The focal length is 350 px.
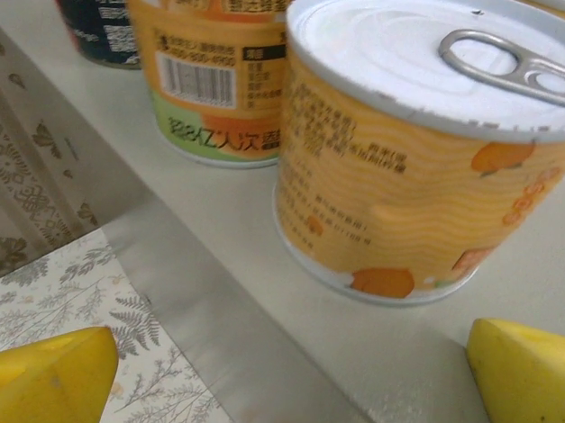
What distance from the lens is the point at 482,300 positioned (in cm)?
10.5

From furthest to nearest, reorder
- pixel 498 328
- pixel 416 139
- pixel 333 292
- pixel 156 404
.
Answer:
1. pixel 156 404
2. pixel 333 292
3. pixel 498 328
4. pixel 416 139

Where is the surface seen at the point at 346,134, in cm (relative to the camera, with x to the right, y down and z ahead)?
(1.3, -1.5, 6.9)

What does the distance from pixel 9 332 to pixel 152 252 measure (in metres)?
0.371

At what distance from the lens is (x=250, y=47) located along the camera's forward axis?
101mm

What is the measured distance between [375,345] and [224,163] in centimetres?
8.2

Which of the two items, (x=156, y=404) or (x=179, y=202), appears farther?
(x=156, y=404)

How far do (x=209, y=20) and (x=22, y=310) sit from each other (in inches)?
19.74

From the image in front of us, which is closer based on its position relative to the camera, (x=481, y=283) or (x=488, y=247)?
(x=488, y=247)

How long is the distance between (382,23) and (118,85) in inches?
5.15

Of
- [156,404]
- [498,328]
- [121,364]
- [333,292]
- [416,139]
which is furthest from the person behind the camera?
[121,364]

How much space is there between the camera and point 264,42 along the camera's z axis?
0.101 m

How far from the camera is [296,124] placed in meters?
0.081

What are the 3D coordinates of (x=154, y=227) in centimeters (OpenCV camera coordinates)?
(-5.6, 0.7, 15.5)

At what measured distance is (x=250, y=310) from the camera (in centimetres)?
10.9

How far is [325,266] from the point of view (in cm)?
10.0

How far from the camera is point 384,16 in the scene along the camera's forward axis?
3.35 inches

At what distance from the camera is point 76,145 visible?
206 millimetres

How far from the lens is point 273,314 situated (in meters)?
0.098

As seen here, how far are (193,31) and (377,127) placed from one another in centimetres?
6.6

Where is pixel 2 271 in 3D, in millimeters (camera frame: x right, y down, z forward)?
(-393, 84, 489)

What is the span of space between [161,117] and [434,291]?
111 mm

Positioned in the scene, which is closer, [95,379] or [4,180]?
[95,379]
